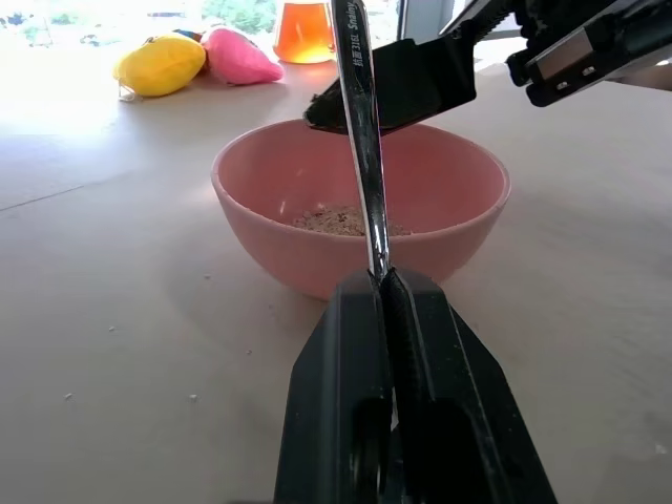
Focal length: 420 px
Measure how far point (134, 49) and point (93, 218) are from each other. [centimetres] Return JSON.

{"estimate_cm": 29.2}

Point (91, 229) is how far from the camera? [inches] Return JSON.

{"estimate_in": 10.0}

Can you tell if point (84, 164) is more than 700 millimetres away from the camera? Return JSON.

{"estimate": false}

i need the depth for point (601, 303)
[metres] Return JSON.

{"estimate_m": 0.214}

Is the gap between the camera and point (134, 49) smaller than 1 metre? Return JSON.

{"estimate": true}

